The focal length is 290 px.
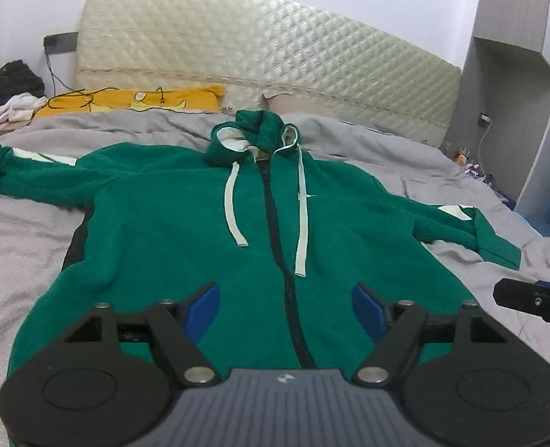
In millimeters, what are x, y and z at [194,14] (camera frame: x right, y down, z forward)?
(-307, -764, 861)

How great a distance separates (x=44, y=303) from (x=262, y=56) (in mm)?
1102

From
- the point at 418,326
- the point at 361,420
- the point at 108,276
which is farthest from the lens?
the point at 108,276

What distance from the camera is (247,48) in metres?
0.99

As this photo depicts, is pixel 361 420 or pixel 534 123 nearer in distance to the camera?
pixel 361 420

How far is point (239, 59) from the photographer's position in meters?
1.00

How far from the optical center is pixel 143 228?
14.04 inches

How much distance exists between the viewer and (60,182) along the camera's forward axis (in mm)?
391

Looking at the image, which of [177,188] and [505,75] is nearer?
[177,188]

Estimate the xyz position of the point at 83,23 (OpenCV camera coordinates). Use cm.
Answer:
(-72.3, -73.6, 73.0)

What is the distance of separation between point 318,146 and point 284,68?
452 millimetres

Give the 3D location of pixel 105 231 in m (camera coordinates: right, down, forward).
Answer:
(-0.213, 0.010, 0.330)

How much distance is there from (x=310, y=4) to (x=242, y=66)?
422 mm

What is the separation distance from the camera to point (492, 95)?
1401 millimetres

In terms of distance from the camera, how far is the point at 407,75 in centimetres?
117.7

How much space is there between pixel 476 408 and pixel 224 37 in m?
1.19

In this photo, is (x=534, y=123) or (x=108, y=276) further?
(x=534, y=123)

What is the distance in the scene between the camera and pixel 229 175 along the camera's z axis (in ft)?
1.87

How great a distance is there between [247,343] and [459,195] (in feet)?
3.03

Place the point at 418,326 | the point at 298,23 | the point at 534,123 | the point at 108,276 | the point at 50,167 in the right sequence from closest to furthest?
the point at 418,326 < the point at 108,276 < the point at 50,167 < the point at 298,23 < the point at 534,123

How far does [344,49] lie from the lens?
1061mm

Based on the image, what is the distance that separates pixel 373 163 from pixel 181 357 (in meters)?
0.92

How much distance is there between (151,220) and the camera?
14.70 inches
